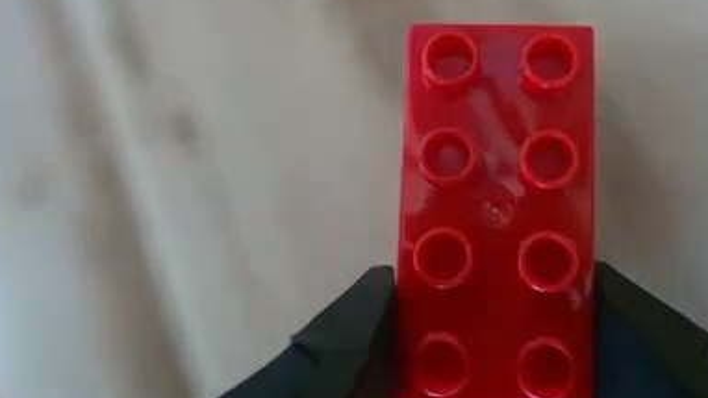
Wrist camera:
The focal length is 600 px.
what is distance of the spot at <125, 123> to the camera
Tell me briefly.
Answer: Looks like 13.8 centimetres.
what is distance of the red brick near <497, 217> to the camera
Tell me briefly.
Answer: Looks like 9.4 centimetres.
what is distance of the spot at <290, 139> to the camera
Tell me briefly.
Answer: Looks like 12.8 centimetres.
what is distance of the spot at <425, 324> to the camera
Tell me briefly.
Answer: Looks like 9.4 centimetres.
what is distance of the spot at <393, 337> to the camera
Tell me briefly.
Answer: Looks like 9.0 centimetres.
